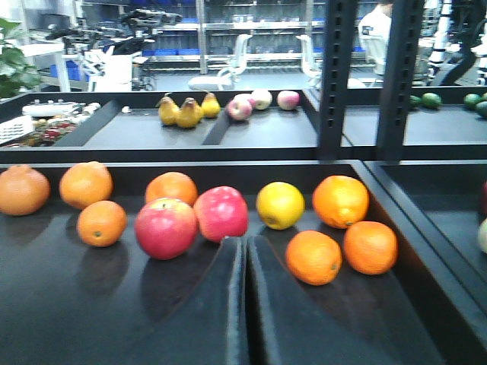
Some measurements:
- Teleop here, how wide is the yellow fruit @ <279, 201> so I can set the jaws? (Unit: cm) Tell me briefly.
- That'd be about 8.2 centimeters.
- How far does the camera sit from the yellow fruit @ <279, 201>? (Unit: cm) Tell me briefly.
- I'd say 64.3 centimeters.
